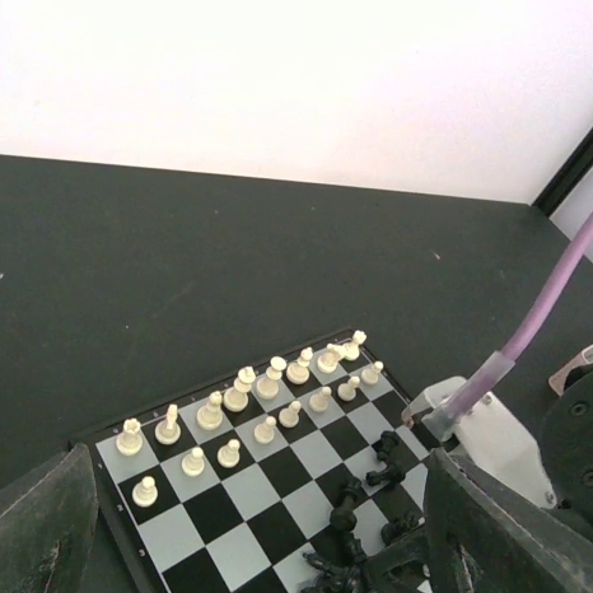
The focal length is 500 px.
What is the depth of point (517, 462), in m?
0.242
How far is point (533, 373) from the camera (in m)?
0.547
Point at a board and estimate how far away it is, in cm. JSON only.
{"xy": [224, 535], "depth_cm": 32.4}
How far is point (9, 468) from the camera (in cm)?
33.1
